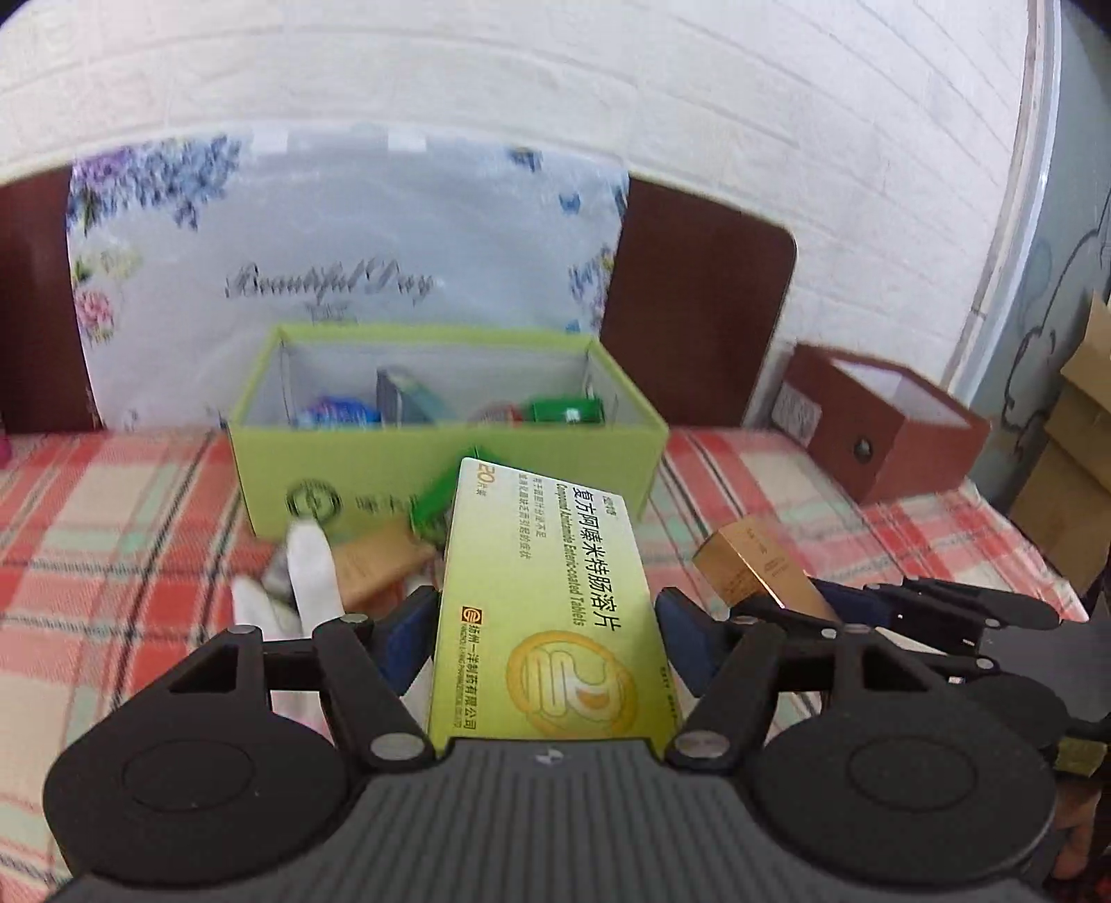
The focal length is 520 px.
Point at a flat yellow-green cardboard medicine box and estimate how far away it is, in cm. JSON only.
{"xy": [548, 612], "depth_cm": 12.8}
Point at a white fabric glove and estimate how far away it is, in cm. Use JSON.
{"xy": [305, 577], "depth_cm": 23.9}
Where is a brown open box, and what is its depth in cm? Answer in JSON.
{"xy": [896, 438], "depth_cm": 42.2}
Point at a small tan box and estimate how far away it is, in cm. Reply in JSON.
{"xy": [375, 565], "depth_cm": 27.2}
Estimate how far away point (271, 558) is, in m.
0.29
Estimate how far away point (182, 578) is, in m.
0.26
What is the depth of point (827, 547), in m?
0.41
